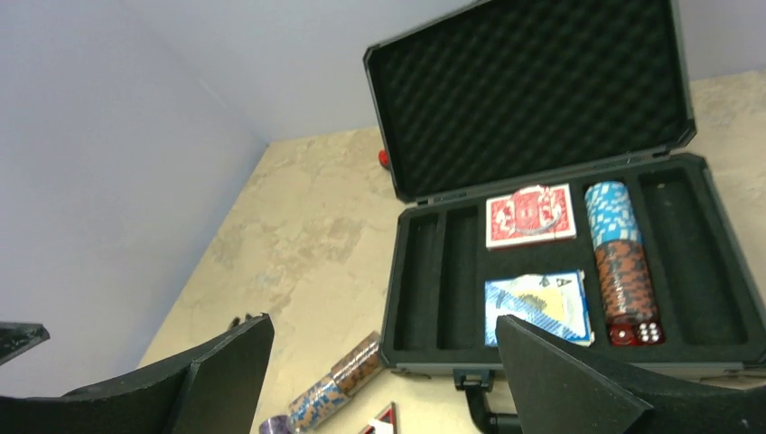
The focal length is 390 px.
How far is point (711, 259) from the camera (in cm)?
33.6
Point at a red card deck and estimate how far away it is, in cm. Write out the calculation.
Position in the image: (530, 217)
Edge pixels: (487, 220), (571, 209)
Span in the image = √((571 − 487)² + (220 − 209)²) = 85 px
Actual span ≈ 8.8 cm
Depth = focal length × actual span / span in the image = 390 × 8.8 / 85 = 40.4 cm
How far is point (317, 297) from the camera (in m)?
0.591
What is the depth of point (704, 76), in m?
0.475
